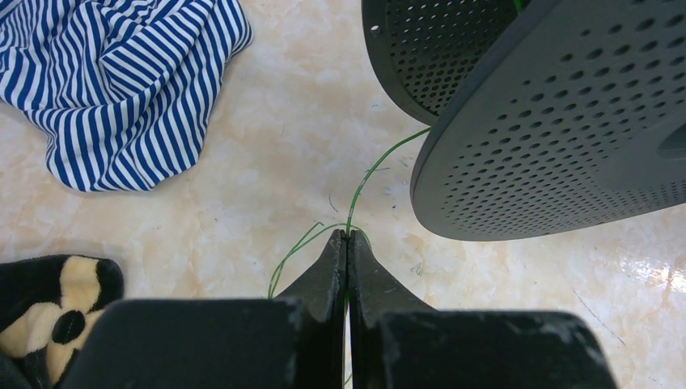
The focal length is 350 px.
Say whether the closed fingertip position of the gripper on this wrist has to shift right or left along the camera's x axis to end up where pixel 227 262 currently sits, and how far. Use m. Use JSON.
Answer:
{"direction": "left", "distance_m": 0.109}

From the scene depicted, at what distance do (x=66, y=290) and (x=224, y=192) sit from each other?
15.1 cm

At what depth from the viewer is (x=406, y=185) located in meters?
0.338

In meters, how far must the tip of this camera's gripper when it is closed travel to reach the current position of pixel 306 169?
0.196

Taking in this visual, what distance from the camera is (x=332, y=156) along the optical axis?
340 mm

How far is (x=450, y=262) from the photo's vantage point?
32.7 centimetres

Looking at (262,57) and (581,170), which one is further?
(262,57)

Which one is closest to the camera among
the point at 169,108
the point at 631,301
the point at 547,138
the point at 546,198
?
the point at 547,138

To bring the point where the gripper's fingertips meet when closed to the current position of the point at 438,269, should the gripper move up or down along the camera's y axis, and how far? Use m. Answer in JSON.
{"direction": "down", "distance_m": 0.050}

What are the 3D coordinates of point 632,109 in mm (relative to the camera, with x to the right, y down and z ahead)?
(59, -18, 72)

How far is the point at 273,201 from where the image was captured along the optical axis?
1.078ft

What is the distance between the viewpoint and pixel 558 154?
0.281 ft

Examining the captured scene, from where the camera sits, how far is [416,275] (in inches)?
12.70

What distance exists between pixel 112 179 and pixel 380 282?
0.990ft

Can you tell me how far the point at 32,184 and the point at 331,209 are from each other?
0.277 metres

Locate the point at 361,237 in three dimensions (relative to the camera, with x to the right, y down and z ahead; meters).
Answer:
(0.005, 0.017, 0.134)

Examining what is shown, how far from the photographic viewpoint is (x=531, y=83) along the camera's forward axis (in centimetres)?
6.1

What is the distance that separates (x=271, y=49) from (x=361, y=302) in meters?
0.341

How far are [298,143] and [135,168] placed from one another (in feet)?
0.474

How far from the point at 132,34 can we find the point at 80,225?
17.9 centimetres

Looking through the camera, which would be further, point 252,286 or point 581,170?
point 252,286

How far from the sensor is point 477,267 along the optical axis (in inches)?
12.88

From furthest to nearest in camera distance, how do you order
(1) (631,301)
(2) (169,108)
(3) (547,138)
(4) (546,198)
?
(1) (631,301) → (2) (169,108) → (4) (546,198) → (3) (547,138)

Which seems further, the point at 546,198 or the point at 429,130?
the point at 429,130

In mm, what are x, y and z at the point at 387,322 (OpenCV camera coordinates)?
(4, 12, 34)

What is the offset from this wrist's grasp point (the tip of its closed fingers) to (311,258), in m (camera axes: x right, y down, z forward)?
(-0.034, 0.039, 0.171)

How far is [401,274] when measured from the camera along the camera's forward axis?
32.2cm
